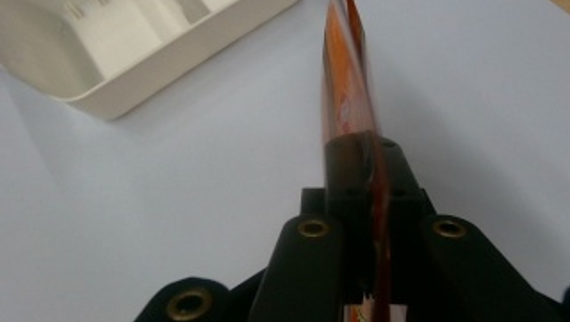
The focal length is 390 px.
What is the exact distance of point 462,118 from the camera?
0.287m

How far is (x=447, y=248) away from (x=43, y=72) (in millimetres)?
338

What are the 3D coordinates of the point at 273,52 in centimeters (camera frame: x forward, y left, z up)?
(33.4, 0.9, 9.4)

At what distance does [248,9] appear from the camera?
12.21 inches

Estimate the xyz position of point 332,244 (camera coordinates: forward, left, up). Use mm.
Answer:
(71, -9, -15)

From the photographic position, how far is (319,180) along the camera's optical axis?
288mm

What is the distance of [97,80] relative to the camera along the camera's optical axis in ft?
1.146

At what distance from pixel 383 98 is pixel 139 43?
224 mm

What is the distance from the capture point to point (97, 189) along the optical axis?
31.6cm

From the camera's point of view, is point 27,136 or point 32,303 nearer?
point 32,303

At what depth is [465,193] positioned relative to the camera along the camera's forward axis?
26.9 centimetres

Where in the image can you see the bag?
(348, 88)

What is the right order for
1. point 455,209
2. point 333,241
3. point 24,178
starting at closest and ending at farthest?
1. point 333,241
2. point 455,209
3. point 24,178

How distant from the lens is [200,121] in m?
0.322

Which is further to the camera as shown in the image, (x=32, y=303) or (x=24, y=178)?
(x=24, y=178)

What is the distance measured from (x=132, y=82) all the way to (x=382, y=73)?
0.643 ft

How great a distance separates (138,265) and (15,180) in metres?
0.133

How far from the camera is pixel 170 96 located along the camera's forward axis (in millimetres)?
334
